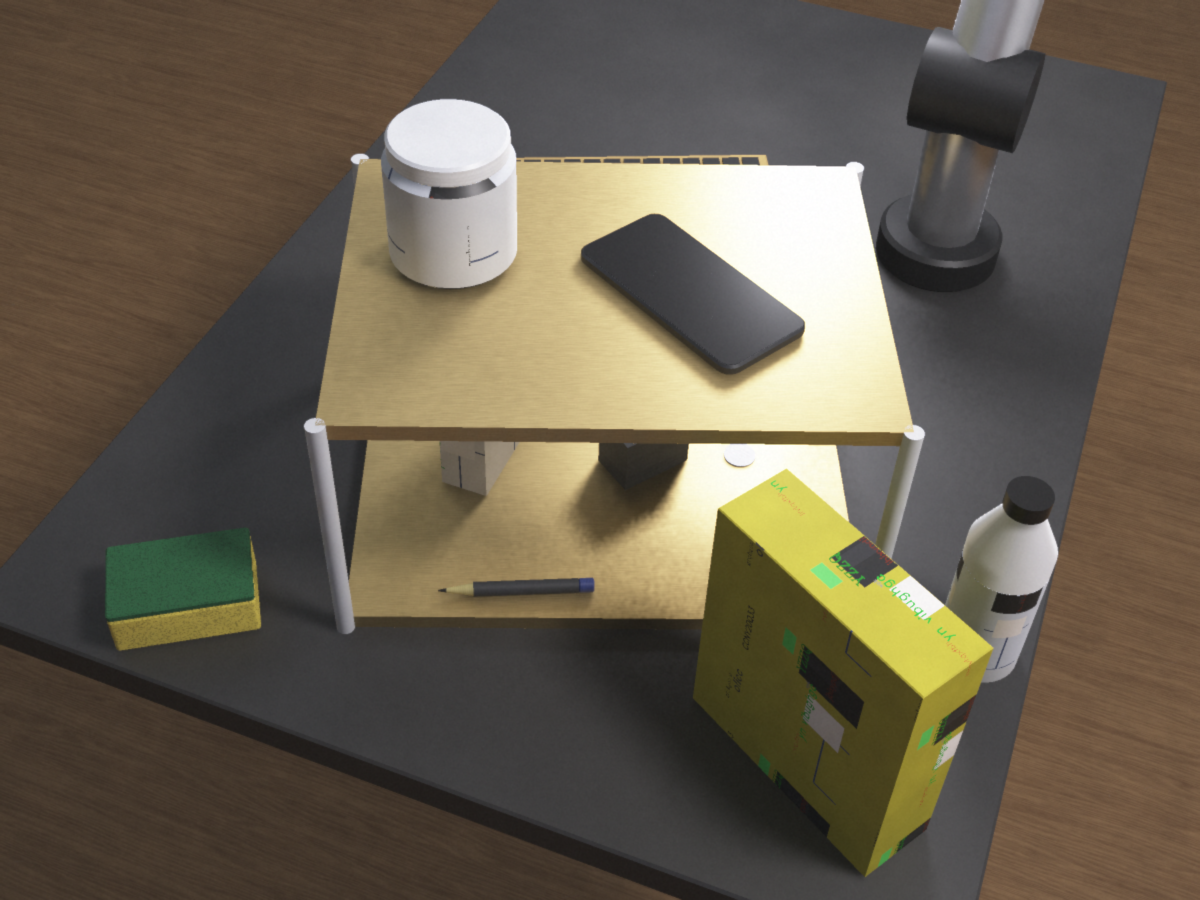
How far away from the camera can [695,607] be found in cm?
105.3

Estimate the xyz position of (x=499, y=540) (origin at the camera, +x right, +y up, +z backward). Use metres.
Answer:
(-0.074, -0.066, -1.091)

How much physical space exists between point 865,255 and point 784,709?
325mm

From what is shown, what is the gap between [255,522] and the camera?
1.112 meters

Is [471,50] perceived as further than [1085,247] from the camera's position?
Yes

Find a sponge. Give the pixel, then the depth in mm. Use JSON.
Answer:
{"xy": [181, 588], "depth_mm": 1018}

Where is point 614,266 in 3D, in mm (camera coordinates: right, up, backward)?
(10, 124, -1003)

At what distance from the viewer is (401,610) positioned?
1.044 meters

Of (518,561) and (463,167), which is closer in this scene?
(463,167)

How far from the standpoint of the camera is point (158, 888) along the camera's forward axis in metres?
1.721

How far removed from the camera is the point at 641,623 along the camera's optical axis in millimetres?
1049

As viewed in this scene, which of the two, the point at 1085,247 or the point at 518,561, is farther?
the point at 1085,247

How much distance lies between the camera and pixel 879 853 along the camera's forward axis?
0.913 m

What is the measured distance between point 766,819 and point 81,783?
1.148 m

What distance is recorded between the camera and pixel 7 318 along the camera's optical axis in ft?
7.856

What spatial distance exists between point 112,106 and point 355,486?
1955 millimetres

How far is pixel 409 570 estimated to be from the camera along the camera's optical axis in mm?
1069

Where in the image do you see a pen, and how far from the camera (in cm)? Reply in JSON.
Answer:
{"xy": [524, 587], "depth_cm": 104.9}

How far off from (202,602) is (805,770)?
1.373ft
